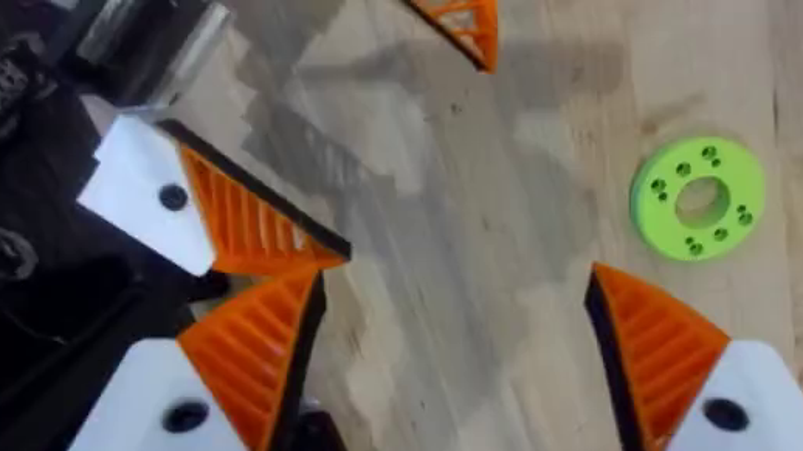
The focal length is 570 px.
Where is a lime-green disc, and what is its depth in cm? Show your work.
Location: (709, 160)
Endpoints: (631, 198), (763, 198)
Size in the image = 763 - 631 = 132 px
True size ~ 8.9 cm
Distance = focal length * true size / size in the image = 570 * 8.9 / 132 = 38.4 cm
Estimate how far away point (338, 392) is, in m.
0.467
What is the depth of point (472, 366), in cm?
45.8
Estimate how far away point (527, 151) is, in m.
0.394
